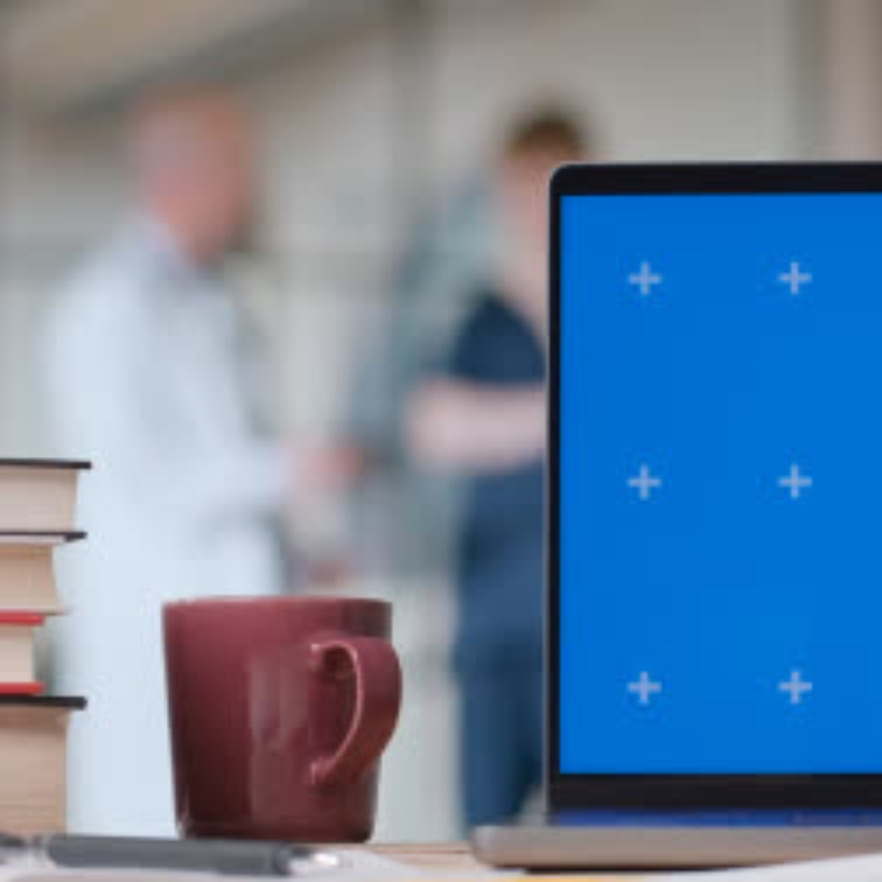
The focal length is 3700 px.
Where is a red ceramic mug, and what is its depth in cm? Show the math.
Location: (278, 715)
Endpoints: (264, 838), (292, 596)
Apparent size = sqrt((292 - 264)^2 + (838 - 596)^2) = 244 px
Real size: about 9.6 cm
Depth = focal length * real size / apparent size = 3700 * 9.6 / 244 = 145.6 cm
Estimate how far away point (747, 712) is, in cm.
139.9
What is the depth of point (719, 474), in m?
1.41
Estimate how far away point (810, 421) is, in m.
1.42
